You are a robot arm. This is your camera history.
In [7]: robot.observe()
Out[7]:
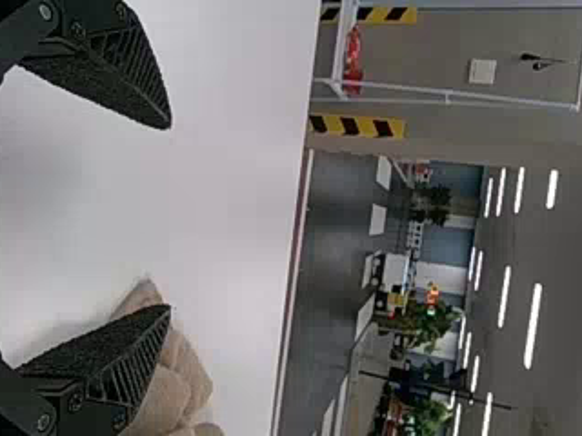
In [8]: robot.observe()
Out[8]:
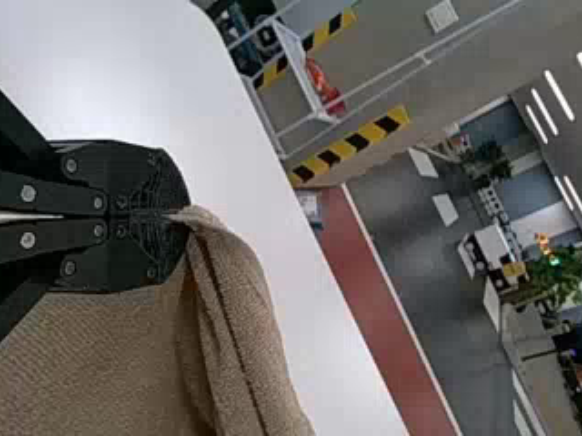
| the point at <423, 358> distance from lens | 9.6 feet |
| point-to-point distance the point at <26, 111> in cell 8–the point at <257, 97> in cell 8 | 7.3 feet |
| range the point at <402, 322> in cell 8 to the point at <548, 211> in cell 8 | 40.4 feet |
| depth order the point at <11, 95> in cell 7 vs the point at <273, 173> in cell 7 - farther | The point at <273, 173> in cell 7 |
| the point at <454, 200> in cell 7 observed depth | 45.9 feet |
